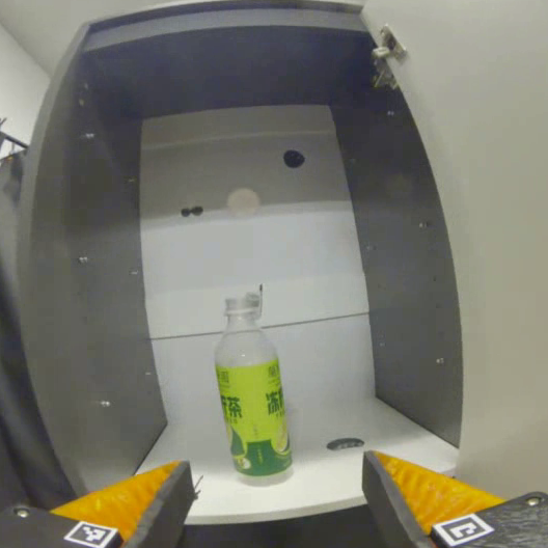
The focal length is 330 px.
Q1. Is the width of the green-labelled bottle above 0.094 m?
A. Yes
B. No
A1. B

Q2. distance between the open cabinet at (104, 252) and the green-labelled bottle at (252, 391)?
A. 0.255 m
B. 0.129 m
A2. A

